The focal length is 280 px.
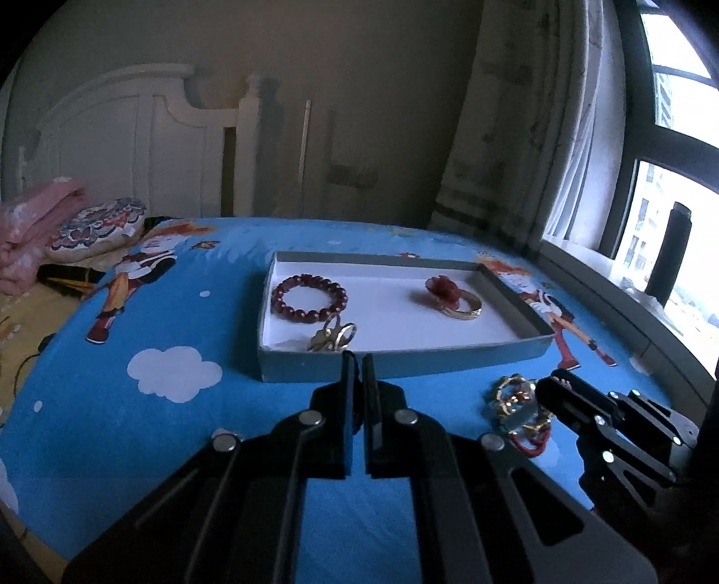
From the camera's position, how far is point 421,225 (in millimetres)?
1103

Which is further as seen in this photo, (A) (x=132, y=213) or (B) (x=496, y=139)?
(B) (x=496, y=139)

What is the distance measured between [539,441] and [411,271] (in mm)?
263

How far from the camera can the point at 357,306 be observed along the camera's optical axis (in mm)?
299

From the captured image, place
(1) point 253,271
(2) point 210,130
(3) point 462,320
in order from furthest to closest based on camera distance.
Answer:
1. (2) point 210,130
2. (1) point 253,271
3. (3) point 462,320

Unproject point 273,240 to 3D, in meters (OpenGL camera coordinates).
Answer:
(-0.139, 0.091, -0.433)

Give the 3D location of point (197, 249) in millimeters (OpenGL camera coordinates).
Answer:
(-245, 70, -367)

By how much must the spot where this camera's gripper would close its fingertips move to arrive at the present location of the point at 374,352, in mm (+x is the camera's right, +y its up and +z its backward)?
(12, -6, -64)

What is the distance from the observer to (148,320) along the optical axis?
0.734ft

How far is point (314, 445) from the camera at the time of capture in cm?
6.4

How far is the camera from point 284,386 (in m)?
0.195

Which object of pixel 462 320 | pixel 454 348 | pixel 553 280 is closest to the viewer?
pixel 454 348

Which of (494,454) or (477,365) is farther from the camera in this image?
(477,365)

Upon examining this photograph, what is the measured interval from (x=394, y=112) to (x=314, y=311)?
933 mm

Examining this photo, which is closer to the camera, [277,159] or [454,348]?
[454,348]

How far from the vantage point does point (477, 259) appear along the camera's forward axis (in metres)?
0.512

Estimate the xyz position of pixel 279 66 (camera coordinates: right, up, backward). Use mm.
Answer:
(-280, 812, -702)

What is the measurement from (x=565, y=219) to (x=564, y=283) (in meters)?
0.272

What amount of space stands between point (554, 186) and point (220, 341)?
697 mm

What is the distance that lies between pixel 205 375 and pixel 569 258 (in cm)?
66.2

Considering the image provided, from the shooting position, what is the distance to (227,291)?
29.1cm

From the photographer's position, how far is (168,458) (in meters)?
0.121

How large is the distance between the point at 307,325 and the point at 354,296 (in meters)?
0.076

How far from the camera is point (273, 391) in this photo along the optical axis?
0.620 ft

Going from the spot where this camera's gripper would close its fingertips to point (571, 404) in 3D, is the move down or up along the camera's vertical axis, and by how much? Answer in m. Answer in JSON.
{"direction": "down", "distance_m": 0.026}

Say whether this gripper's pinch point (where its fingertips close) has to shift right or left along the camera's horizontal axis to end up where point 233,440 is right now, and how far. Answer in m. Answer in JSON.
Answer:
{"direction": "left", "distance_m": 0.031}

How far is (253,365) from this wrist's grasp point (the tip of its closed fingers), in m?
0.116
